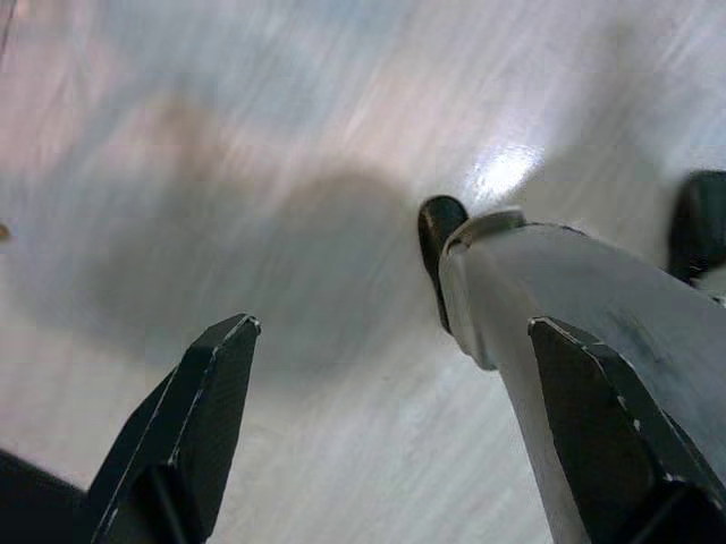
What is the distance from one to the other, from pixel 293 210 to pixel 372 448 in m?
0.356

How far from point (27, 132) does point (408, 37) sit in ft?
1.549

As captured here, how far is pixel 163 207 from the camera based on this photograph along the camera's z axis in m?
0.579

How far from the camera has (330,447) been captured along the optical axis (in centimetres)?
66.2

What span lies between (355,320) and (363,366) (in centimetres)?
6.8

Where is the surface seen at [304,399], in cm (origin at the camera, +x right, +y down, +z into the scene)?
(-8.2, 18.0, 64.3)

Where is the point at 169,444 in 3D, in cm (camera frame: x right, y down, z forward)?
(-2.9, 2.6, 6.8)

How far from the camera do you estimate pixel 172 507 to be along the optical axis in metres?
0.070

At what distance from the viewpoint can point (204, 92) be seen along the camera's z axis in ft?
1.781

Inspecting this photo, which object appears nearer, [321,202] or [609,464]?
[609,464]

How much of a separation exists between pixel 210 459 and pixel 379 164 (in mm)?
501

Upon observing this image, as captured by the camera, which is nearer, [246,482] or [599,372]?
[599,372]

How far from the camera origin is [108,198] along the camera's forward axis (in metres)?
0.579

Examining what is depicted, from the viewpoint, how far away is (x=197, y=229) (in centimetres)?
58.4

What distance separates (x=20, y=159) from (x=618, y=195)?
0.736 meters

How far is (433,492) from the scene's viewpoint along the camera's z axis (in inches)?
26.41

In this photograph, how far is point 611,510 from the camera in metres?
0.075

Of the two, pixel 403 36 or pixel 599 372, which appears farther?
pixel 403 36

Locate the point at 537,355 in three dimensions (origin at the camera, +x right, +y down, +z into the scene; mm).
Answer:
(43, 21, 113)

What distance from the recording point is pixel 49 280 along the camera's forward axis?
612 millimetres

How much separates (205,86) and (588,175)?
0.467 meters
